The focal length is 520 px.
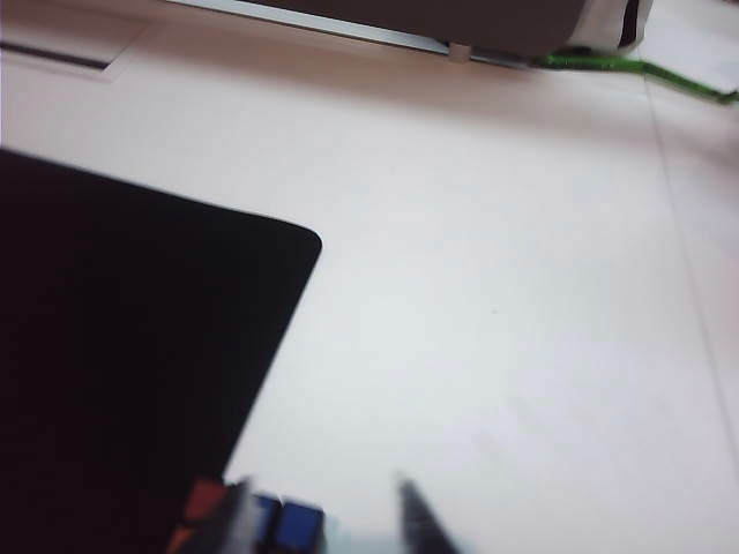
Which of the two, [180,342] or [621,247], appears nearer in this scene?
[180,342]

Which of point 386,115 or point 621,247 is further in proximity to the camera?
point 386,115

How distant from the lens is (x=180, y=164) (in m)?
0.42

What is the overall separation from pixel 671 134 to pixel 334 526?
46.5cm

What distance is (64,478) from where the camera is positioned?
270 millimetres

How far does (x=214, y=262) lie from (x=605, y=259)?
11.26 inches

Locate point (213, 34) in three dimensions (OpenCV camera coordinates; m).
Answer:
(-0.168, -0.249, 0.544)

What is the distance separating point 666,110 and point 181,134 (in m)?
0.47

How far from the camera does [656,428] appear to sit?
31.5 cm

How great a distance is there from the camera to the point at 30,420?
286mm

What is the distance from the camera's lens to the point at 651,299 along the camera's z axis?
0.38 metres

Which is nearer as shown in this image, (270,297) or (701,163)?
(270,297)

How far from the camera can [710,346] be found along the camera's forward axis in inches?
13.96

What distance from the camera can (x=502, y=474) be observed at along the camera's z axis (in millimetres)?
291

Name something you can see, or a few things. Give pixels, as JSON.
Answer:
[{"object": "cube", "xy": [282, 526]}]

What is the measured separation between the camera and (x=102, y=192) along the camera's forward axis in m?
0.39

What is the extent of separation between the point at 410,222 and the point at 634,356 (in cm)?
18.0

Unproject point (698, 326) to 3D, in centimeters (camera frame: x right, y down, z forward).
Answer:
(22.3, 3.5, 36.5)
